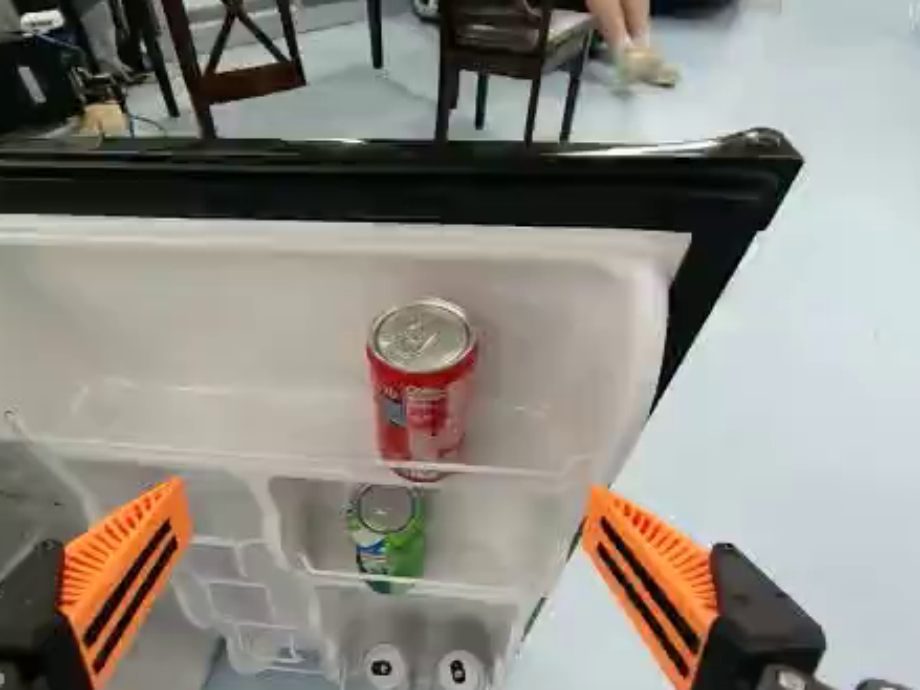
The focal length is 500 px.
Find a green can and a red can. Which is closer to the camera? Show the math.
Green can: pixel (386, 540), depth: about 37.7 cm
Red can: pixel (422, 384), depth: about 23.7 cm
Depths: 23.7 < 37.7
Answer: red can
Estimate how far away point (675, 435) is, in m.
1.065
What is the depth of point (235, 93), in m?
1.687
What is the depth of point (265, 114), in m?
2.339
